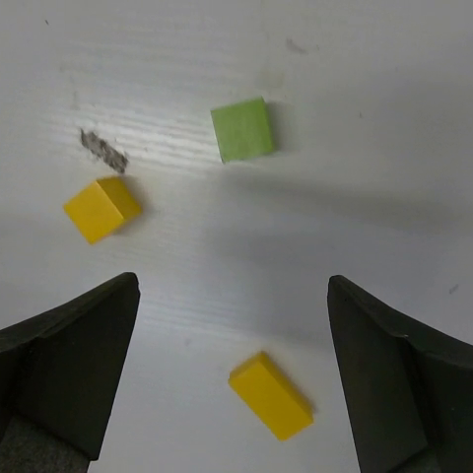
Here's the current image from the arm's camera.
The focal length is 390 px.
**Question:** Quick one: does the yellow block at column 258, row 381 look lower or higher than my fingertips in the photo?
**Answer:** lower

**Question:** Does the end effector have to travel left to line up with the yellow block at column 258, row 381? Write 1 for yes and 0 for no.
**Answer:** 0

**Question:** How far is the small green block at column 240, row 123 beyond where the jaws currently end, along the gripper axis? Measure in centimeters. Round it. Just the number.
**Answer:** 7

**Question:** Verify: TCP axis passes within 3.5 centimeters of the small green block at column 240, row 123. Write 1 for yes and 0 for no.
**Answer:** 1

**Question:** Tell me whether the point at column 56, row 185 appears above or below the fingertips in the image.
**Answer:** above

